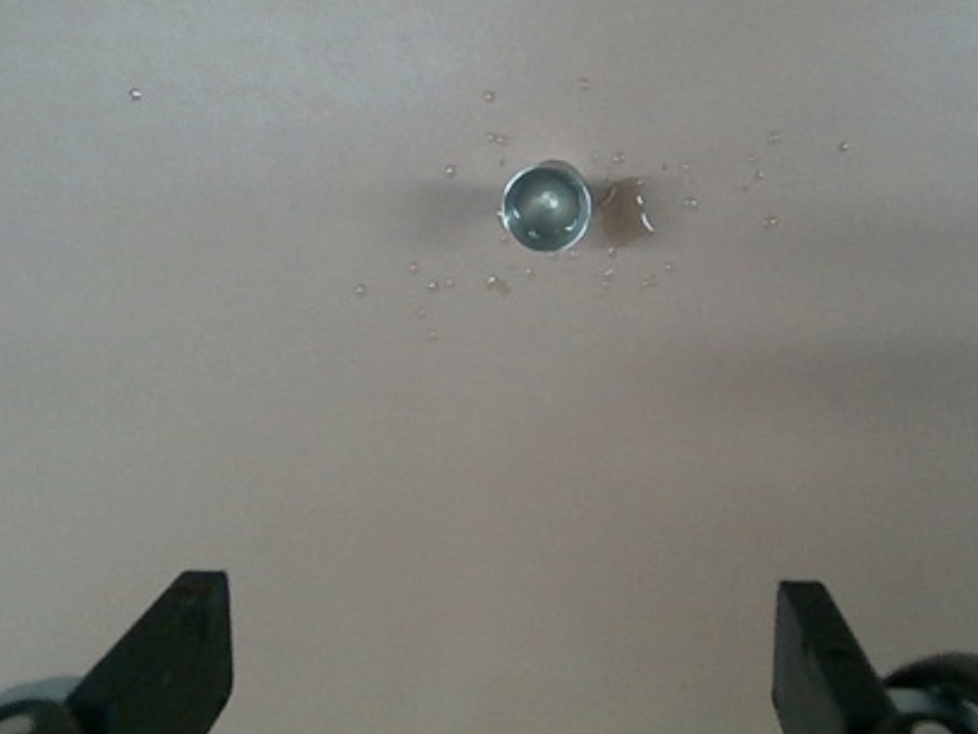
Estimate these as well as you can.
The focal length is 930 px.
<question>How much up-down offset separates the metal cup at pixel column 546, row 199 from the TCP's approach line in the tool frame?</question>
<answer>7.3 centimetres up</answer>
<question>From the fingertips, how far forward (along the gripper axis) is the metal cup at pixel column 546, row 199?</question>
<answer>About 36.1 centimetres</answer>
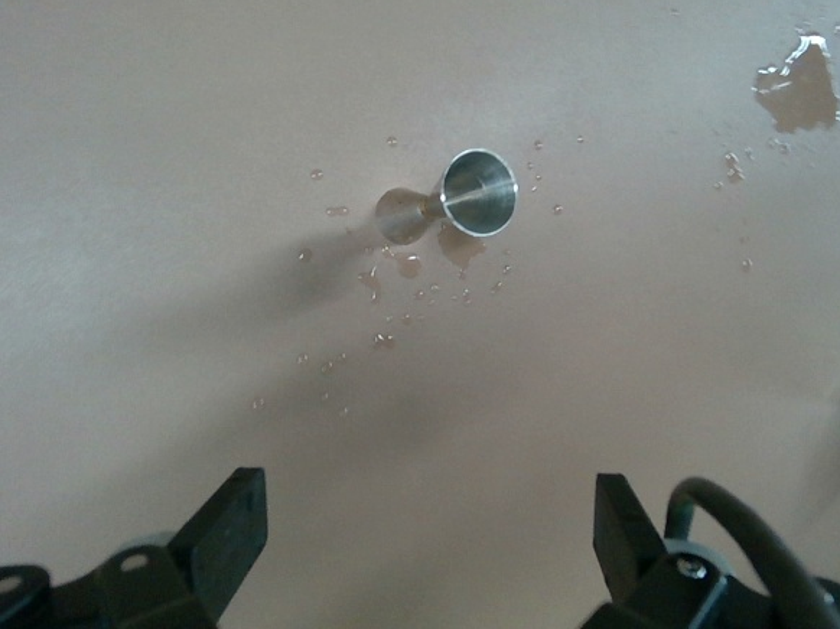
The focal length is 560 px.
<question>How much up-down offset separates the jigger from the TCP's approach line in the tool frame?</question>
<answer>10.2 centimetres up</answer>
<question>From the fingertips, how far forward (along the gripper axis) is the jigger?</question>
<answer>About 16.8 centimetres</answer>
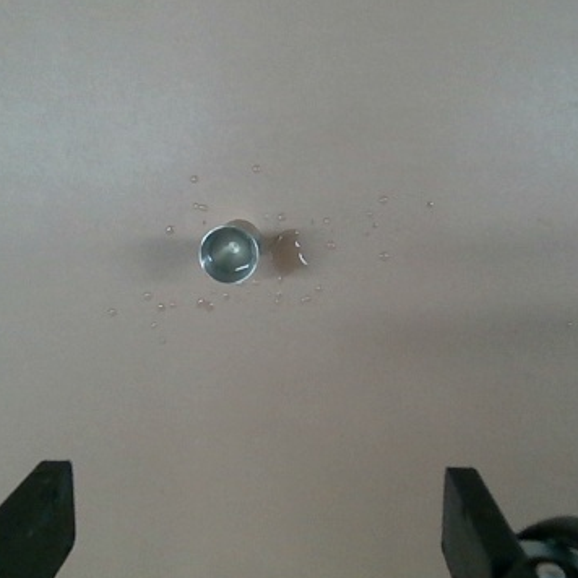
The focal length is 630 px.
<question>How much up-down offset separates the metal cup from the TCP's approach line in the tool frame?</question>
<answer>4.0 centimetres up</answer>
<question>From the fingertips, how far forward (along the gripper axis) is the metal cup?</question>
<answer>About 35.9 centimetres</answer>
